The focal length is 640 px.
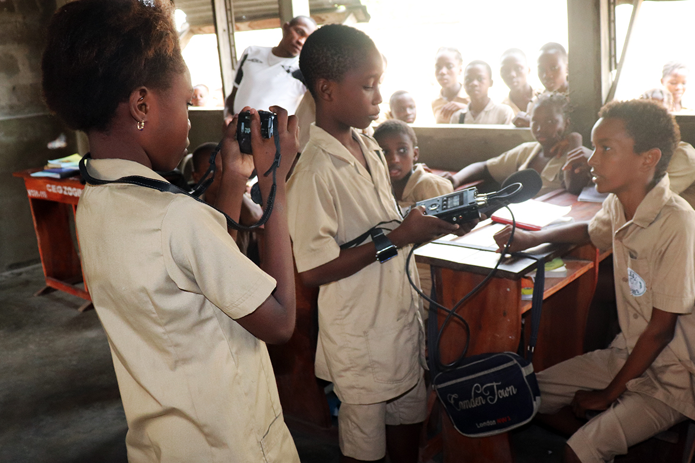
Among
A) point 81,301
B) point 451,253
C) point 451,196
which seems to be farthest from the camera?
point 81,301

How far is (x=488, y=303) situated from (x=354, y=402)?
0.52 m

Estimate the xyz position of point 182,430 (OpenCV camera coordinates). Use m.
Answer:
(-0.26, 0.31, 1.01)

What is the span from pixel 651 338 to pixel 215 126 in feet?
14.4

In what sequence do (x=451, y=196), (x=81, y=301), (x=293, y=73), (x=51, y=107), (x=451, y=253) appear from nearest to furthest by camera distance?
(x=51, y=107) → (x=451, y=196) → (x=451, y=253) → (x=293, y=73) → (x=81, y=301)

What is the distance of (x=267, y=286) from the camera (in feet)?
3.20

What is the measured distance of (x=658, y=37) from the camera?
7.17 metres

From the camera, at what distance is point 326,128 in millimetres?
1797

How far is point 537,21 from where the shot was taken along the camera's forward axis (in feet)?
27.7

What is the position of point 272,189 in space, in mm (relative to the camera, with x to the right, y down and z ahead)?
(-125, -70, 1087)

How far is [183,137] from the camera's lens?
3.37 ft

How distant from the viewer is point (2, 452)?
2875mm

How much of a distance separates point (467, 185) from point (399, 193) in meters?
0.71

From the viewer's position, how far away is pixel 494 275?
1.86m

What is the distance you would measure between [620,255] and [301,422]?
1.59m

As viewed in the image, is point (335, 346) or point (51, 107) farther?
point (335, 346)

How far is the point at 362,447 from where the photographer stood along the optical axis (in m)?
1.83

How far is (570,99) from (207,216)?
3177 mm

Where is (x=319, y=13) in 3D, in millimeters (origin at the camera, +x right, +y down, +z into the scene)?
(-258, -2076, 6156)

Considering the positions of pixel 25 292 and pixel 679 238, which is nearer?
pixel 679 238

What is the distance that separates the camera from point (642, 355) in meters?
1.79

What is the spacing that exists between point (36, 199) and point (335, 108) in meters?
3.99

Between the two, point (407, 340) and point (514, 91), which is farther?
point (514, 91)
